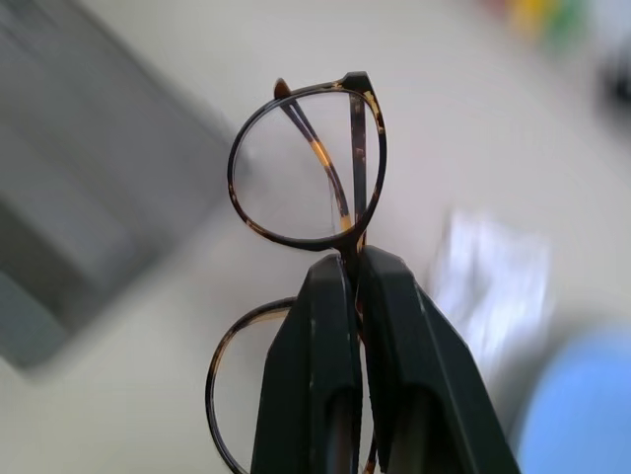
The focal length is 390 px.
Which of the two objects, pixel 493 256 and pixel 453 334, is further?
pixel 493 256

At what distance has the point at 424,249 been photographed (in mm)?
210

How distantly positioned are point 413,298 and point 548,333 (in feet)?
0.617

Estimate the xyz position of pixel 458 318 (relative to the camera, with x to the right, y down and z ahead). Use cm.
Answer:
(7.6, 4.2, 19.8)

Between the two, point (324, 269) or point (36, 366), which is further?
point (36, 366)

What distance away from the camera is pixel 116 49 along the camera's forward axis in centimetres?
20.4

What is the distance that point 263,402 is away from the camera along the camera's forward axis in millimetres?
60

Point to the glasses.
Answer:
(307, 168)

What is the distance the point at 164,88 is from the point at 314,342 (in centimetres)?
18.3

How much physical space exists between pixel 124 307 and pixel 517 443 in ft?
0.578

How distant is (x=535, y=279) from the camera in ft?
0.751

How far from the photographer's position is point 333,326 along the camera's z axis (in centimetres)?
6.5

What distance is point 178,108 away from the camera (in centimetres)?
19.6

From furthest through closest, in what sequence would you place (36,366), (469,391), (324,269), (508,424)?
(508,424)
(36,366)
(324,269)
(469,391)

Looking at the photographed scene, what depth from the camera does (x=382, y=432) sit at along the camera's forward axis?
68 mm

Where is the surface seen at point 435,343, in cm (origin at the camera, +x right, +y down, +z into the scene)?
(2.0, 1.7, 6.4)

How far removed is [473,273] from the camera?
0.698 ft

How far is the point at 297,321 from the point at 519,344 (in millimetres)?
181
